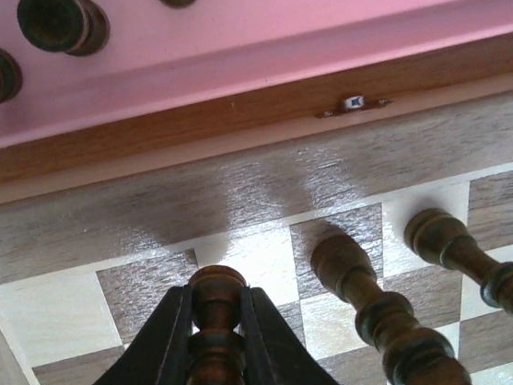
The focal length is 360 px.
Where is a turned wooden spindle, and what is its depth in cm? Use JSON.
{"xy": [422, 368], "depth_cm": 7.3}
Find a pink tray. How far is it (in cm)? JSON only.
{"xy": [272, 20], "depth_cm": 11.2}
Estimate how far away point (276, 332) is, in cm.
6.6
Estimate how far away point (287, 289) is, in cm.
12.1
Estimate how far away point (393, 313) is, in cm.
8.6
